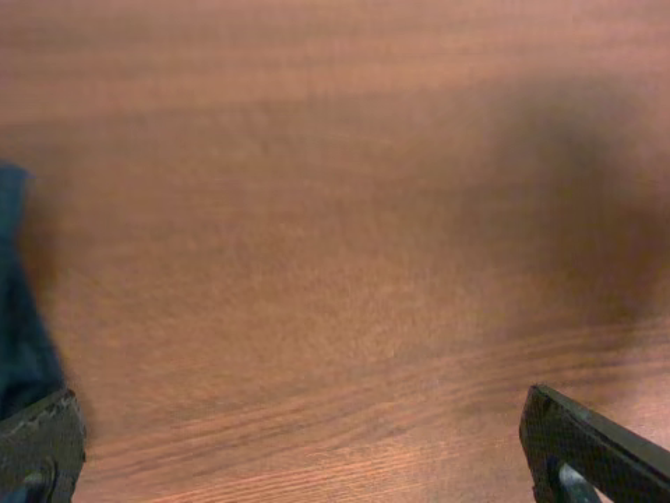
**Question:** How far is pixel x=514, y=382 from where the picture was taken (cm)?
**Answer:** 31.2

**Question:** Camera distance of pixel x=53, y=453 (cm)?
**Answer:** 8.1

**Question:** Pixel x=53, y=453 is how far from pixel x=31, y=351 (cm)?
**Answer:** 22.4

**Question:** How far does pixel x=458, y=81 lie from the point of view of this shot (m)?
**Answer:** 0.421

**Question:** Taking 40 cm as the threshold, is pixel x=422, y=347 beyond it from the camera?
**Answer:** no

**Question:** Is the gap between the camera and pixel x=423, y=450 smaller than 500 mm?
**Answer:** yes

